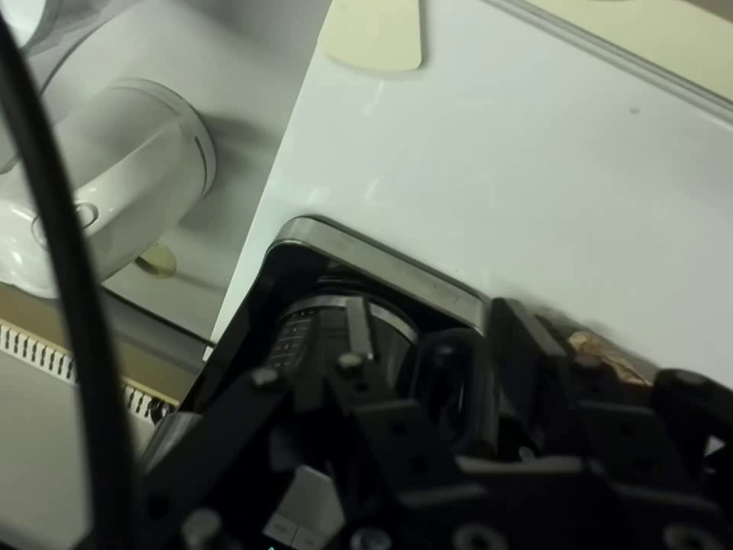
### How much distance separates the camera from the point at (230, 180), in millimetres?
The point at (230, 180) sits about 675 millimetres away.

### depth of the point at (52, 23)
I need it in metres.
The camera is 0.355 metres from the point at (52, 23).

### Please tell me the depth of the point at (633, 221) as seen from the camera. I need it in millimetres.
I'd estimate 378 millimetres.

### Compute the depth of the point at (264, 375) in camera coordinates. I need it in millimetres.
It's about 117 millimetres away.

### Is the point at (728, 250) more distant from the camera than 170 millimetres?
yes

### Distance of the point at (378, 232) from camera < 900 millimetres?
yes

